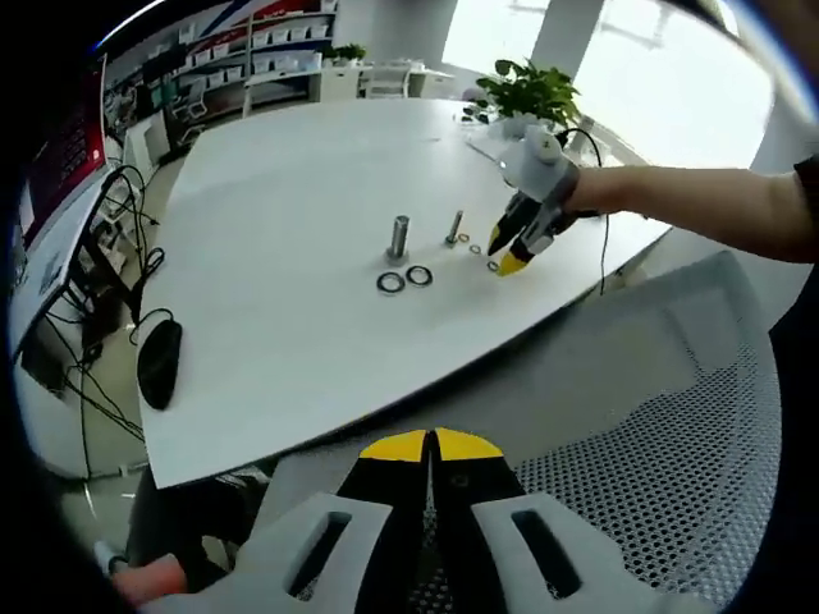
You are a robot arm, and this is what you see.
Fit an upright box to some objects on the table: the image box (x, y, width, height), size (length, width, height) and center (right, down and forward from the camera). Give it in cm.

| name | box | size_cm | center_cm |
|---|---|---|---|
| large metal bolt | [385, 215, 25, 51] | [2.5, 1.8, 6.6] | [-1.5, -8.0, 33.4] |

